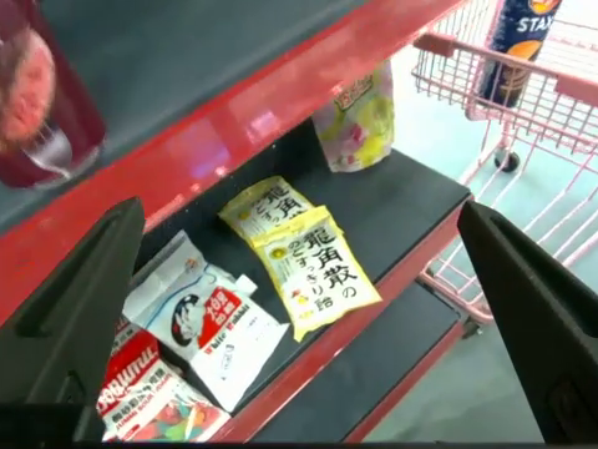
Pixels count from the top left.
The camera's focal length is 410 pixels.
Give me the direct distance from the spot at (350, 256) to the spot at (145, 326). Measure in millimeters. Format: JSON
Answer: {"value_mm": 314}
Which is nearer to us in this shot, the spot at (131, 211) or the spot at (471, 354)? Format: JSON
Answer: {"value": "spot at (131, 211)"}
Give me the depth of the spot at (350, 256). Measure in millimeters. Format: JSON
Answer: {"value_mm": 623}
